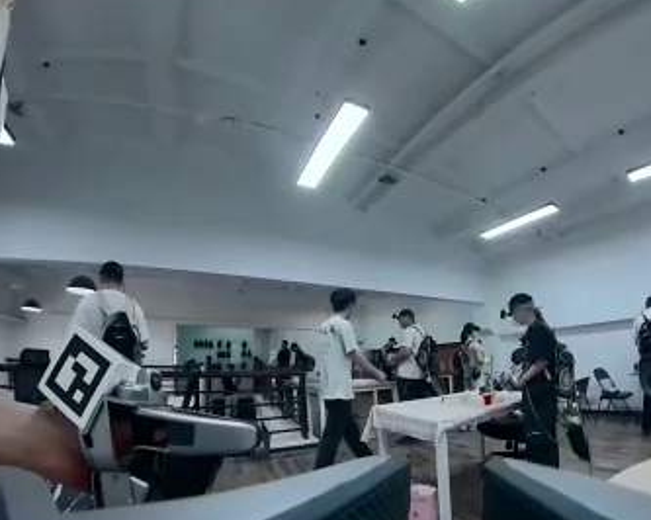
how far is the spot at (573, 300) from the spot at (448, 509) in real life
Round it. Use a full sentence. Between the spot at (448, 509) and the spot at (573, 300), the distance is 3.8 metres.
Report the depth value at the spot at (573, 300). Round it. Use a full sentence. Measured from the camera, the spot at (573, 300) is 3.3 metres away.
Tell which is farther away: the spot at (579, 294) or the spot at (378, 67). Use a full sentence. Looking at the spot at (579, 294) and the spot at (378, 67), the one further back is the spot at (579, 294).
